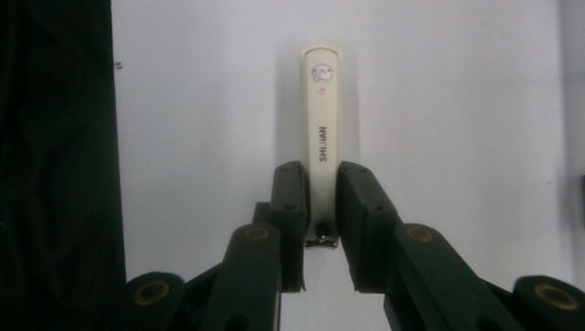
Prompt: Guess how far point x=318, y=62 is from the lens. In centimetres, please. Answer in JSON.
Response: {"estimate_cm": 8.5}

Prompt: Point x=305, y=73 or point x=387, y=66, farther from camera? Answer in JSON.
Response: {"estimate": "point x=387, y=66"}

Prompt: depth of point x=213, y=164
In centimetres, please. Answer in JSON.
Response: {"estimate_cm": 12.7}

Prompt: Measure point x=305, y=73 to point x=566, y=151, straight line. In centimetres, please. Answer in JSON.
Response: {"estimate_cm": 13.6}

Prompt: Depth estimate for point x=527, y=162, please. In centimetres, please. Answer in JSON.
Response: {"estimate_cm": 13.7}

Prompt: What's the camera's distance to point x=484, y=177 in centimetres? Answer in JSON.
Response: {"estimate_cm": 13.6}

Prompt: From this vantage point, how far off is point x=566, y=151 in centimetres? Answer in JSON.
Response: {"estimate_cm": 13.9}

